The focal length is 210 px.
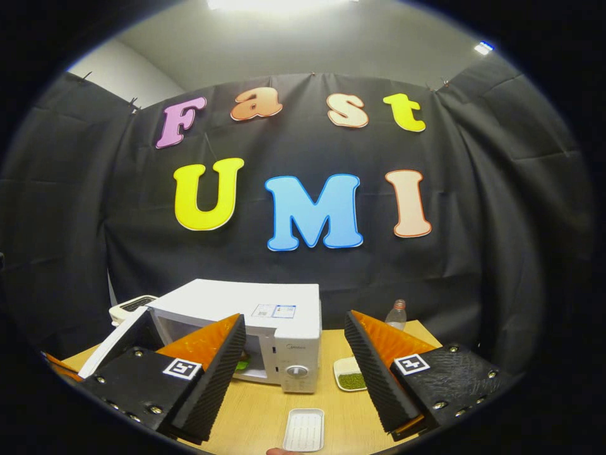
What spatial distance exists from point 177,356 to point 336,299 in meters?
0.715

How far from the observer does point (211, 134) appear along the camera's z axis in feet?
2.432

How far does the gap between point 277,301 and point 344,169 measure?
0.580 m

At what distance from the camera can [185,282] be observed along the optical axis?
27.55 inches

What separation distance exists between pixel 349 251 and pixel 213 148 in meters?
0.730

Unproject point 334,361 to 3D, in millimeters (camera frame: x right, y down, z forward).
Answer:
(103, 451, 476)

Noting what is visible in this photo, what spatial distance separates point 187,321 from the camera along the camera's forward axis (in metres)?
0.346

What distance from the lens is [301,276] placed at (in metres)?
0.727

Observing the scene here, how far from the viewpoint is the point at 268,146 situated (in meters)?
0.749

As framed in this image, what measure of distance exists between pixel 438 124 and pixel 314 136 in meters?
0.687

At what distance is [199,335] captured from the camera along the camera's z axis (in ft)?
0.328

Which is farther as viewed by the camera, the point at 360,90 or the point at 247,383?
the point at 360,90

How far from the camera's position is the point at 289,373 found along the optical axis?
1.002 ft

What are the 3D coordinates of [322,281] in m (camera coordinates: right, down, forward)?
(0.073, 0.227, 0.725)

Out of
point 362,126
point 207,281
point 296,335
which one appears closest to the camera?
point 296,335

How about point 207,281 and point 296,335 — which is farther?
point 207,281

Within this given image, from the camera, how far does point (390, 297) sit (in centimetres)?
70.7

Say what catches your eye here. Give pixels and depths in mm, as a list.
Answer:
- dial (297,370): 304 mm
